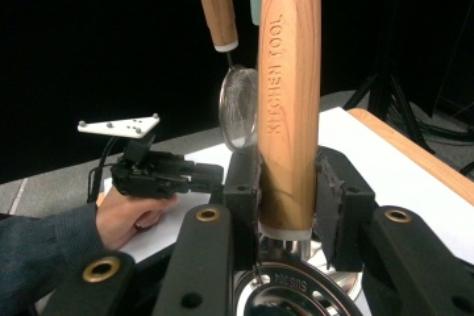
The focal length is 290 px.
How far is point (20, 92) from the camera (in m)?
1.103
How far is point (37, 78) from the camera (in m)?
1.096
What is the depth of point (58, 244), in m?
0.352
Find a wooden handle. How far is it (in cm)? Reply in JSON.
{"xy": [290, 16], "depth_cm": 9.4}
